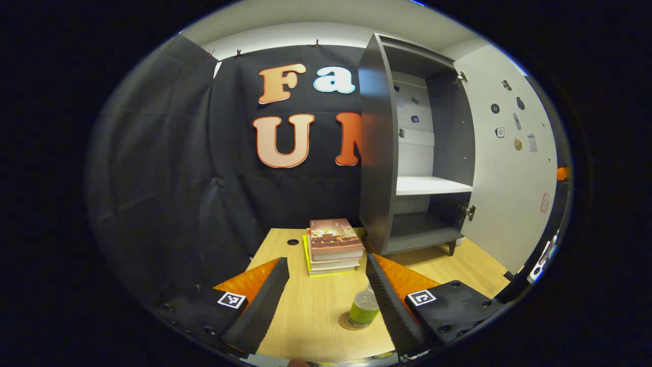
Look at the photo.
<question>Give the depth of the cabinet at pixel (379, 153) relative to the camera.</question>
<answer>The cabinet at pixel (379, 153) sits about 45.2 centimeters away.</answer>
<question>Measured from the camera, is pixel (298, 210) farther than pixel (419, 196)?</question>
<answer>yep</answer>
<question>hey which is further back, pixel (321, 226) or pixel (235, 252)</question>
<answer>I'd go with pixel (235, 252).</answer>
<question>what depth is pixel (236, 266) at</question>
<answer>75.4 centimeters, roughly.</answer>
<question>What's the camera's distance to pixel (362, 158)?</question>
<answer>I'd say 64.7 centimeters.</answer>
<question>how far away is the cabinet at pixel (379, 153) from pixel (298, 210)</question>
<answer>The distance is about 56.5 centimeters.</answer>
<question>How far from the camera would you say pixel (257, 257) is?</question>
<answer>I'd estimate 55.2 centimeters.</answer>
